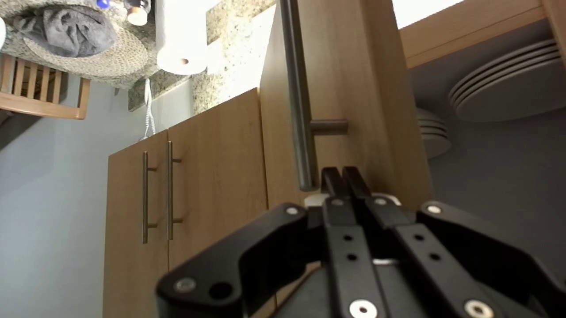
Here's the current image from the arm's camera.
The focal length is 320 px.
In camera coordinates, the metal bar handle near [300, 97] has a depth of 7.2 inches.
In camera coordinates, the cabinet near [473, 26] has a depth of 16.1 inches.
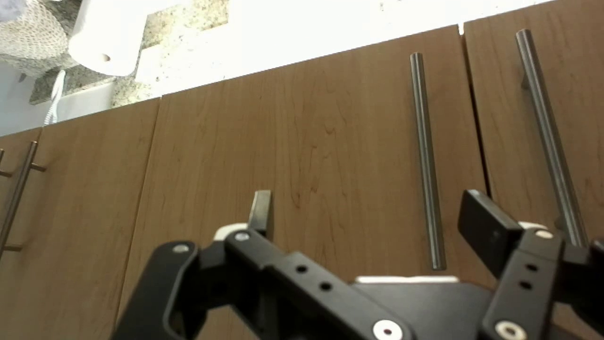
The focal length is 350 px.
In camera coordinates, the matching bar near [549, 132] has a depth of 10.9 inches.
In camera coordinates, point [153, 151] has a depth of 18.6 inches.
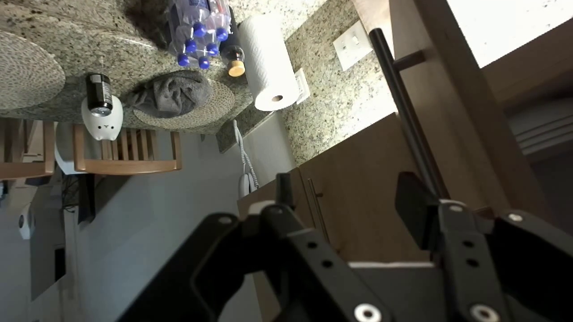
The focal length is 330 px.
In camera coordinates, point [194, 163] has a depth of 69.6 inches.
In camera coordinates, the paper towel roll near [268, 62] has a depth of 40.3 inches.
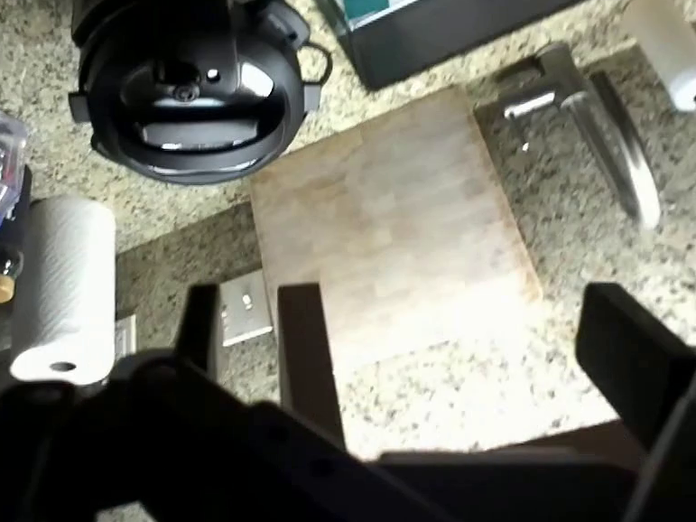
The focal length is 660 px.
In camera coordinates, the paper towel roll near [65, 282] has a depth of 38.6 inches.
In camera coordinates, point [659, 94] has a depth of 39.8 inches.
